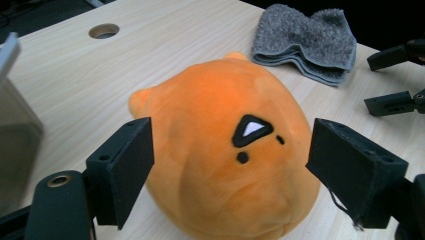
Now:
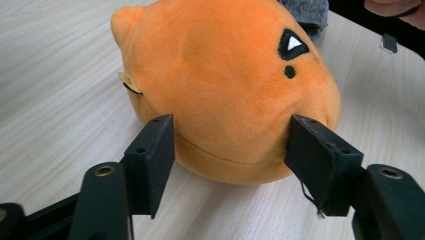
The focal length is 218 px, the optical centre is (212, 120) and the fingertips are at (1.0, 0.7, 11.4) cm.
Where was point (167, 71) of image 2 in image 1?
[157, 149]
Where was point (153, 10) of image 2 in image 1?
[156, 93]
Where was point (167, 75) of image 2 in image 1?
[157, 152]
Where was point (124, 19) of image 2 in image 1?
[136, 101]
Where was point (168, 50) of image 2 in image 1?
[160, 131]
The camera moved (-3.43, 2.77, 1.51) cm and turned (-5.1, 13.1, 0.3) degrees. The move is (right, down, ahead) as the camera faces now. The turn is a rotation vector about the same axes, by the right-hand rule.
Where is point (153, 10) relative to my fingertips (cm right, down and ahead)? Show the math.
In image 1: (156, 93)
Lens distortion: small
Corrected for the turn = (156, 93) rotated by (5.1, -13.1, -0.3) degrees = (97, 70)
Disparity in y = 70 - 10 = 60 px
Pixels from centre = 70 - 120 = -50 px
Depth = (focal length * move down - pixels from centre * move ahead) / disparity = (218 * 2.77 - (-50) * 1.51) / 60 = (603.86 - (-75.5)) / 60 = 679.36 / 60 = 11.3 cm
Right of the camera = (x - centre x) * depth / focal length = (153 - 212) * 11.3 / 218 = -3.1 cm
Down from the camera = (y - centre y) * depth / focal length = (10 - 120) * 11.3 / 218 = -5.7 cm
Offset = (right, down, depth) - fingertips = (-3.1, -5.7, 11.3) - (1.0, 0.7, 11.4) = (-4.1, -6.4, -0.1) cm
Between the fingers? no
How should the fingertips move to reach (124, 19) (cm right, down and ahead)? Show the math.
In image 1: (136, 101)
Lens distortion: small
Corrected for the turn = (136, 101) rotated by (5.1, -13.1, -0.3) degrees = (72, 78)
Disparity in y = 78 - 19 = 59 px
Pixels from centre = 78 - 120 = -42 px
Depth = (focal length * move down - pixels from centre * move ahead) / disparity = (218 * 2.77 - (-42) * 1.51) / 59 = (603.86 - (-63.42)) / 59 = 667.28 / 59 = 11.3 cm
Right of the camera = (x - centre x) * depth / focal length = (124 - 212) * 11.3 / 218 = -4.6 cm
Down from the camera = (y - centre y) * depth / focal length = (19 - 120) * 11.3 / 218 = -5.2 cm
Offset = (right, down, depth) - fingertips = (-4.6, -5.2, 11.3) - (1.0, 0.7, 11.4) = (-5.6, -5.9, -0.1) cm
Between the fingers? no
